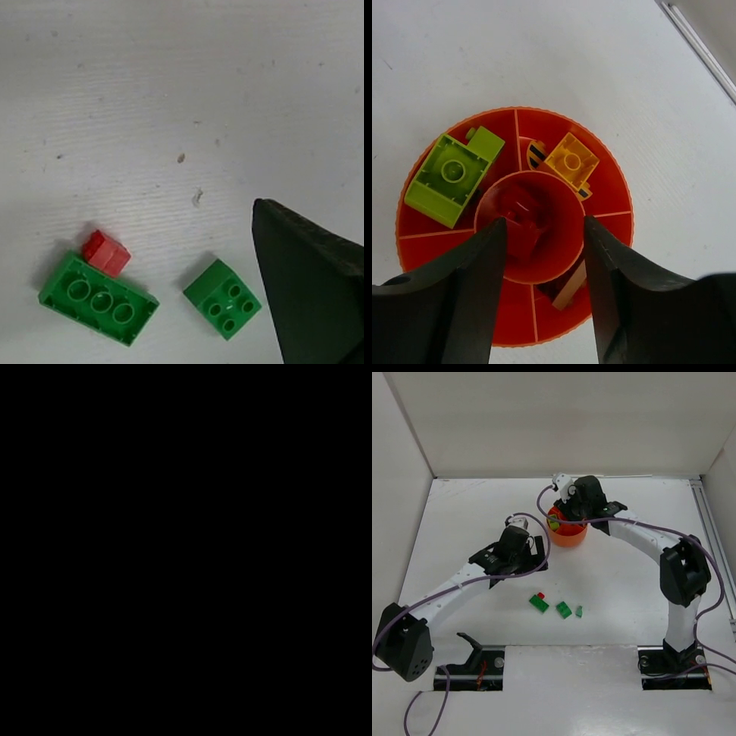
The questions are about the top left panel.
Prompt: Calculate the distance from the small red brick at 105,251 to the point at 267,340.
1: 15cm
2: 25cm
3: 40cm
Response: 1

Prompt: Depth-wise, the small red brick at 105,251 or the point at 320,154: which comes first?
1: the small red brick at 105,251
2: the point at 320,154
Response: 1

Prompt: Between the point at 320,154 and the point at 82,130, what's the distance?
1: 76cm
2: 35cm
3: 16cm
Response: 3

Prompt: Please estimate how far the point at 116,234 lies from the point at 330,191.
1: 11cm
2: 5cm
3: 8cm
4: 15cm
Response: 4

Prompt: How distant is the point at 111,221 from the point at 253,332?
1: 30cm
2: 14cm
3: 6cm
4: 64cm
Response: 2

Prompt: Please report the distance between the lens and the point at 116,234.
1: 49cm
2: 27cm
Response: 2

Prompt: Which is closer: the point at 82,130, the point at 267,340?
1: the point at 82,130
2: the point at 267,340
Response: 1

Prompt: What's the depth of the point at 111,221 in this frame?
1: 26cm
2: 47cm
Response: 1

